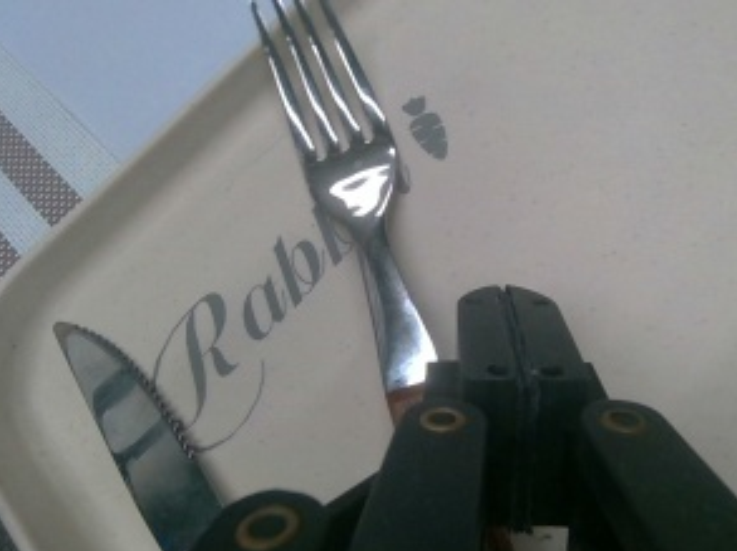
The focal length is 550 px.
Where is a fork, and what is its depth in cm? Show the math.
Position in the image: (345, 149)
Endpoints: (326, 209), (405, 183)
Span in pixels = √((405 - 326)² + (209 - 183)²) = 83 px
Physical span ≈ 2.1 cm
Distance from the camera = focal length · physical span / span in pixels = 550 · 2.1 / 83 = 13.9 cm
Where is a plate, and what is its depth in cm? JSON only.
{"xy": [698, 172], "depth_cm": 12.3}
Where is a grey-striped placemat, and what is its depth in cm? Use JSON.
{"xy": [11, 162], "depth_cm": 16.2}
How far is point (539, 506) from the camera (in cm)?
7.0
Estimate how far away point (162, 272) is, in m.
0.137
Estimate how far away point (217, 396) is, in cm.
12.5
